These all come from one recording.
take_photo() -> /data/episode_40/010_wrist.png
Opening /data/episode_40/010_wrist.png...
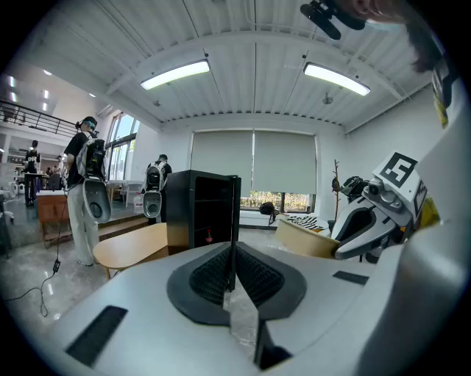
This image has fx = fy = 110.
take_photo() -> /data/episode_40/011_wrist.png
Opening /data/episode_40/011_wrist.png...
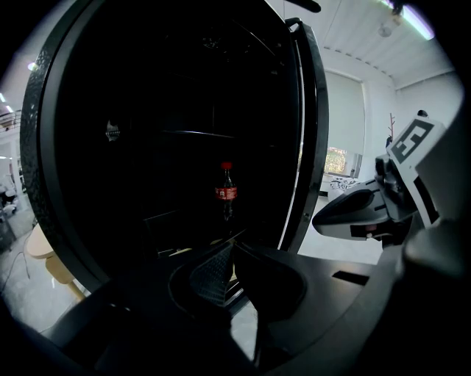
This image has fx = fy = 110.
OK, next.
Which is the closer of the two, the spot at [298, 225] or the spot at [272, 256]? the spot at [272, 256]
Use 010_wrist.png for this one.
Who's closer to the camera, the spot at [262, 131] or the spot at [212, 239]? the spot at [212, 239]
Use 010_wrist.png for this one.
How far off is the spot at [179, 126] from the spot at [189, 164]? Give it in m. 1.10 metres
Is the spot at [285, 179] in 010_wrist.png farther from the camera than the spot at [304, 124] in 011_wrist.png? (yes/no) yes
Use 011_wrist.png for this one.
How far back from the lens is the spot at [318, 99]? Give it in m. 0.14 metres
